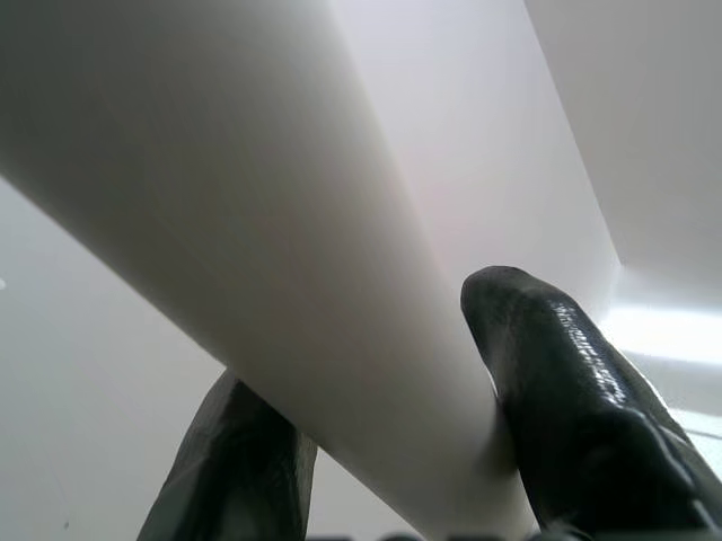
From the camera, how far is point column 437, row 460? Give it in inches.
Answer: The camera is 3 inches from point column 437, row 460.
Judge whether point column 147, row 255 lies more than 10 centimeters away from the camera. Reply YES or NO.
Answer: NO
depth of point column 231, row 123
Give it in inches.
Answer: Roughly 2 inches.
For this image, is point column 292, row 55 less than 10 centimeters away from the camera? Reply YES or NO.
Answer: YES
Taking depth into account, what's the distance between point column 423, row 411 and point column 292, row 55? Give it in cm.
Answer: I get 5 centimeters.
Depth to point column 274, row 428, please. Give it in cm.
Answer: Somewhere near 6 centimeters.
